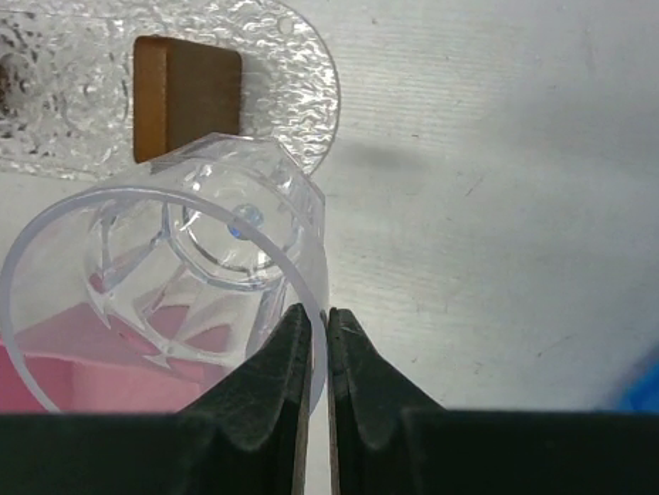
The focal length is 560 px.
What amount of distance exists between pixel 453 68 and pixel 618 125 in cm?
8.7

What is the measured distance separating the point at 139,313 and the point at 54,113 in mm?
243

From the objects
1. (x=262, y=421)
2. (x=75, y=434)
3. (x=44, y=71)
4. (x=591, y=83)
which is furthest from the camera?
(x=44, y=71)

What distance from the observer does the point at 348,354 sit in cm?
10.4

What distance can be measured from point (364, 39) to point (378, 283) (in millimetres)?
137

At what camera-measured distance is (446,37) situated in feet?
0.948

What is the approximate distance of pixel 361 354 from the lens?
104 mm

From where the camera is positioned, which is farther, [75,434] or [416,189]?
[416,189]

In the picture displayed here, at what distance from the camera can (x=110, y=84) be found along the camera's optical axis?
13.72 inches

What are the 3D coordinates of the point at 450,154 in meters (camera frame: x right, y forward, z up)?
(0.065, 0.302, 0.050)

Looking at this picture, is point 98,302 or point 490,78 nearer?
point 98,302

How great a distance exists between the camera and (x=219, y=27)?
0.321 m

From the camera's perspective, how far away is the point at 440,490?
3.1 cm

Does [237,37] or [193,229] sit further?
[237,37]

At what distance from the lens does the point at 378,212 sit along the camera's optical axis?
0.320 metres

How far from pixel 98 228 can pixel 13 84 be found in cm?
26.1

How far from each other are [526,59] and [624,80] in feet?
0.156

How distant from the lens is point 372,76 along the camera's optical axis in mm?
304

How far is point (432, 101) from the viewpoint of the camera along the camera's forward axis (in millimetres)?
298

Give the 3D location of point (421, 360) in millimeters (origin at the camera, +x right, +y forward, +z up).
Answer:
(54, 333, -67)

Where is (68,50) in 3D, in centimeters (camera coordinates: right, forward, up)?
(-16.5, 35.2, 12.5)

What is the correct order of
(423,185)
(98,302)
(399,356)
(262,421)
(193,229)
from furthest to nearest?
(399,356), (423,185), (193,229), (98,302), (262,421)

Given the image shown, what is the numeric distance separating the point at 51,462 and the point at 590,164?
0.976ft
